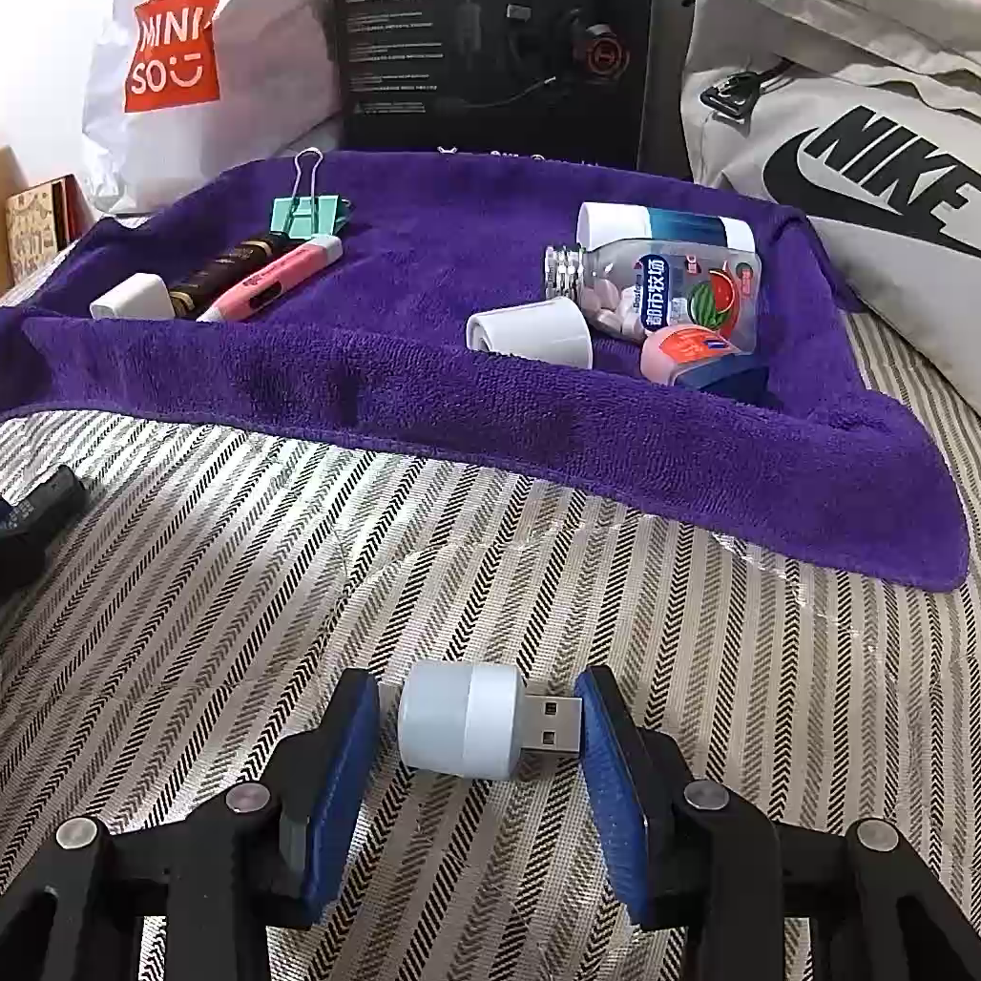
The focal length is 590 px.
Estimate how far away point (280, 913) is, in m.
0.063
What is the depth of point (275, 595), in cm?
14.4
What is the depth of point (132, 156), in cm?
31.4
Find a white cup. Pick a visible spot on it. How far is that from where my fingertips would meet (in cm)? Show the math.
Where the fingertips would meet: at (481, 698), depth ≈ 12.9 cm
White cup: at (551, 333), depth ≈ 16.5 cm
Forward = object depth - fingertip depth = 16.5 - 12.9 = 3.6 cm
Right of the fingertips ≈ 2.1 cm
Down from the fingertips ≈ -9.7 cm
Straight-line distance = √(forward² + right² + down²) = √(3.6² + 2.1² + (-9.7)²) = 10.6 cm
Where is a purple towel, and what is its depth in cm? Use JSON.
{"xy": [832, 475], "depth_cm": 12.6}
